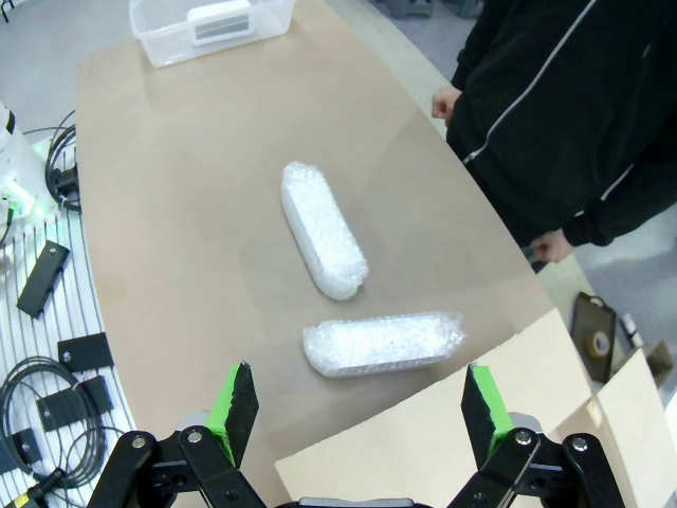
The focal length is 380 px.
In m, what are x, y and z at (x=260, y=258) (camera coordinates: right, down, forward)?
(-0.103, -0.005, 0.500)

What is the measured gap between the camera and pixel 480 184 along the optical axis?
0.66m

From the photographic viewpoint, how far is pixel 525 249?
0.74 meters

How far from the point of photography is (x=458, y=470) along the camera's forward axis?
313 mm

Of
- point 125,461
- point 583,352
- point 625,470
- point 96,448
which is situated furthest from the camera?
point 583,352

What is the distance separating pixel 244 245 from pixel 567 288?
158.3 cm

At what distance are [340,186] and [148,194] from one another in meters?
0.29

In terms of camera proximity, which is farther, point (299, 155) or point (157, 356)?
point (299, 155)

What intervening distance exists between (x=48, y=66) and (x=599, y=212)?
2.92 m

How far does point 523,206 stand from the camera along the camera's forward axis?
0.61m

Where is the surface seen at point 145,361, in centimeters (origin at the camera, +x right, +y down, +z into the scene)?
(-24.1, 12.3, 42.8)

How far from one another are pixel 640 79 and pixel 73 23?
324.7 centimetres

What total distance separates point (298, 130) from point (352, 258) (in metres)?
0.27

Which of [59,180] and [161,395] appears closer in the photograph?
[161,395]

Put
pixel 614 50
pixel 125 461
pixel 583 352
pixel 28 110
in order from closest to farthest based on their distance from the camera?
1. pixel 125 461
2. pixel 614 50
3. pixel 583 352
4. pixel 28 110

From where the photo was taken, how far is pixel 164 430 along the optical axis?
398mm

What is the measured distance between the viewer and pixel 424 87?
6.229 ft

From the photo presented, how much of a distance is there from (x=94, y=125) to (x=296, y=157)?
38.2 cm

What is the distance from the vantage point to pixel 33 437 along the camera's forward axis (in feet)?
1.53

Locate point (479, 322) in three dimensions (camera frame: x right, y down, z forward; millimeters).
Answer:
(193, 81, 499)

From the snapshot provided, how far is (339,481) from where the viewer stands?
0.30 m

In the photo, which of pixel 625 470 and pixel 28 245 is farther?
pixel 28 245

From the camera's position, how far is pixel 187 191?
0.53 meters
